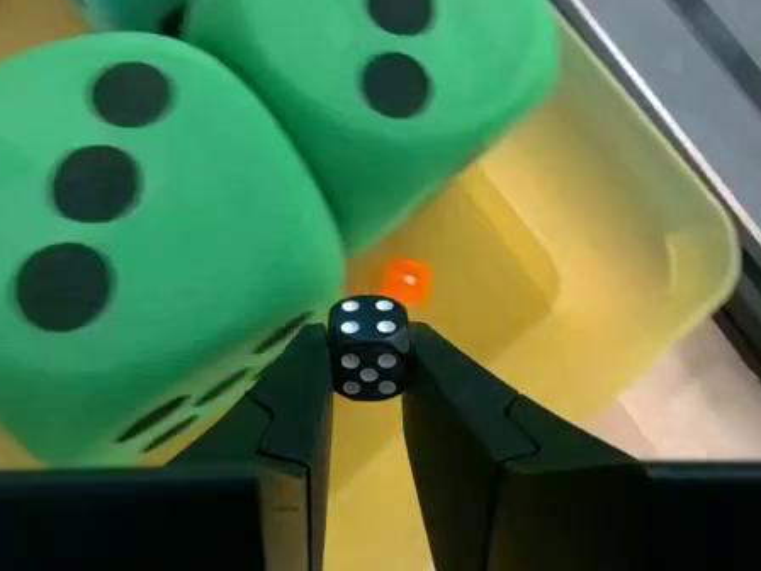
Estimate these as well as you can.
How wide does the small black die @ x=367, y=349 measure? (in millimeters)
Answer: 14 millimeters
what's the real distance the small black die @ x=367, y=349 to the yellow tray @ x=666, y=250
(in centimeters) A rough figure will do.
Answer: 18 centimeters
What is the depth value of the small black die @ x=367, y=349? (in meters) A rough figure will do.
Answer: 0.10 meters
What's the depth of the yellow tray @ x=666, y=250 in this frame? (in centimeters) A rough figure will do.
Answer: 22 centimeters
